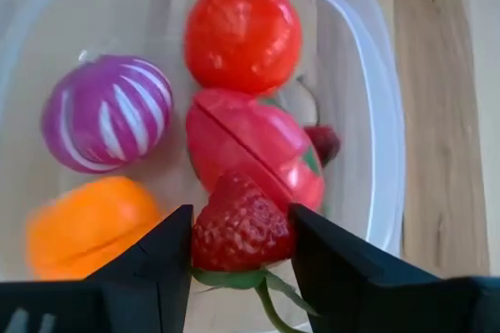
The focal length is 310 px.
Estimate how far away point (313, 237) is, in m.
0.081
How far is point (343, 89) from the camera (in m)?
0.174
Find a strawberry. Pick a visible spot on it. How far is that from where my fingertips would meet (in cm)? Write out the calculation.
Where the fingertips would meet: pixel (244, 218), depth: about 10.9 cm
Strawberry: pixel (243, 230), depth: about 8.7 cm
Forward = object depth - fingertip depth = 8.7 - 10.9 = -2.2 cm
Right of the fingertips: about -0.2 cm
Down from the fingertips: about 0.0 cm
Total distance = sqrt(forward^2 + right^2 + down^2) = sqrt((-2.2)^2 + (-0.2)^2 + 0.0^2) = 2.2 cm
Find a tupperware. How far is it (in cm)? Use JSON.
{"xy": [49, 31], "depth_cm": 18.0}
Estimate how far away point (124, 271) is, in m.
0.062
